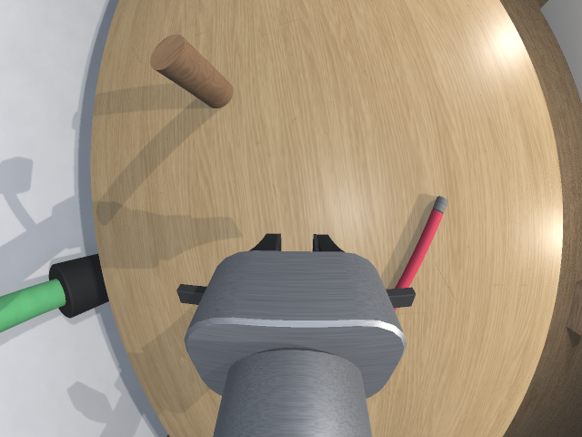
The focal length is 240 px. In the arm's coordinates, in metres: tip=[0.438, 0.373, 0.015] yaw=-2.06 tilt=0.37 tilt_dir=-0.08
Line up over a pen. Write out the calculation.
Pen: at (423, 243)
Going straight down, the gripper lands at: (304, 235)
Error right in the image ~ 0.092 m
Error up in the image ~ -0.002 m
Image right, in the arm's axes = (cos(yaw), sin(yaw)) = (cos(-2.06), sin(-2.06)) = (-0.470, -0.883)
Image up, in the arm's axes = (-sin(yaw), cos(yaw)) = (0.883, -0.470)
Move = error right * image right + error up * image up = 0.092 * (-0.470, -0.883) + (-0.002) * (0.883, -0.470) = (-0.045, -0.080) m
Target = tip + move = (0.438, 0.373) + (-0.045, -0.080) = (0.393, 0.293) m
Distance to move = sqrt((-0.045)**2 + (-0.080)**2) = 0.092 m
Lined up to begin with (within 0.02 m)? 0.092 >= 0.02, so no
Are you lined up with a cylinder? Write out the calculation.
Cylinder: at (191, 71)
Going straight down, the gripper lands at: (304, 235)
Error right in the image ~ -0.068 m
Error up in the image ~ 0.115 m
Image right, in the arm's axes = (cos(yaw), sin(yaw)) = (cos(-2.06), sin(-2.06)) = (-0.470, -0.883)
Image up, in the arm's axes = (-sin(yaw), cos(yaw)) = (0.883, -0.470)
Move = error right * image right + error up * image up = -0.068 * (-0.470, -0.883) + 0.115 * (0.883, -0.470) = (0.134, 0.006) m
Target = tip + move = (0.438, 0.373) + (0.134, 0.006) = (0.572, 0.379) m
Distance to move = sqrt(0.134**2 + 0.006**2) = 0.134 m
Lined up (within 0.02 m)? 0.134 >= 0.02, so no
